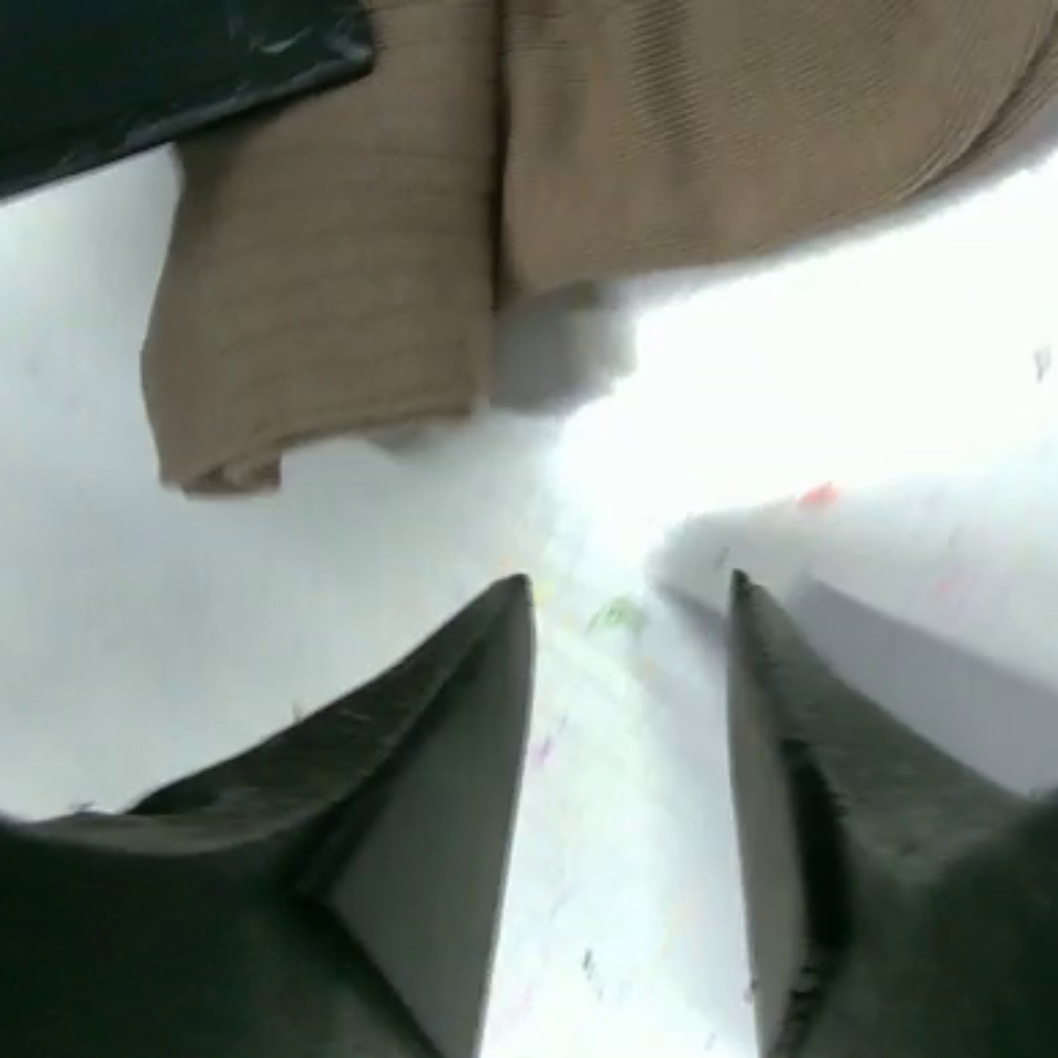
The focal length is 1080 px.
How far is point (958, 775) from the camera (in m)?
0.083
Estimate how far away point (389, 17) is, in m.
0.149
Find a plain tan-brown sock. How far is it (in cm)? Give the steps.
Pixel: (761, 31)
Endpoints: (184, 158), (977, 158)
Span in pixels = 977 - 184 = 793 px
Actual span ≈ 10.9 cm
Distance = focal length × actual span / span in pixels = 1080 × 10.9 / 793 = 14.8 cm
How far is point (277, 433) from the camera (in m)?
0.156
